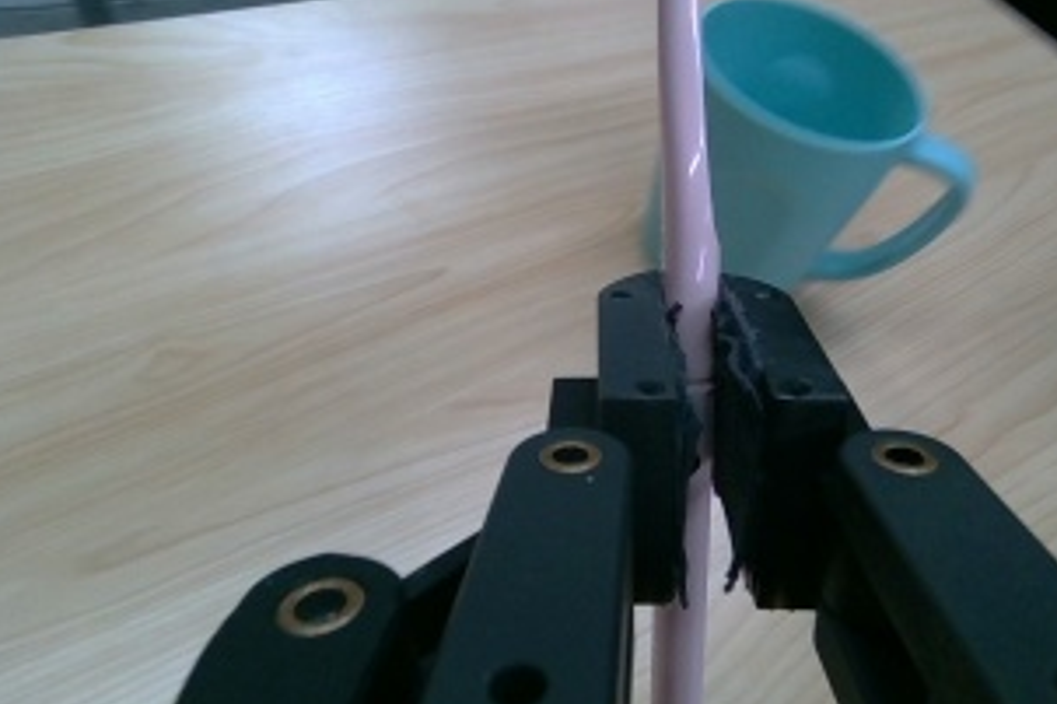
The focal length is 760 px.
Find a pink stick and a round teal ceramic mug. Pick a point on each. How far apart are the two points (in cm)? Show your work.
Pink stick: at (691, 250), depth: about 9.9 cm
Round teal ceramic mug: at (817, 106), depth: about 31.6 cm
Offset in the image plane: about 11.2 cm
Depth offset = 31.6 - 9.9 = 21.7 cm
Total distance = sqrt(offset in the image plane^2 + depth offset^2) = sqrt(11.2^2 + 21.7^2) = 24.4 cm
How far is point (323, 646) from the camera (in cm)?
5.5
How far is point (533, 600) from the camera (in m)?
0.06
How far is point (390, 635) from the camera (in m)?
0.06
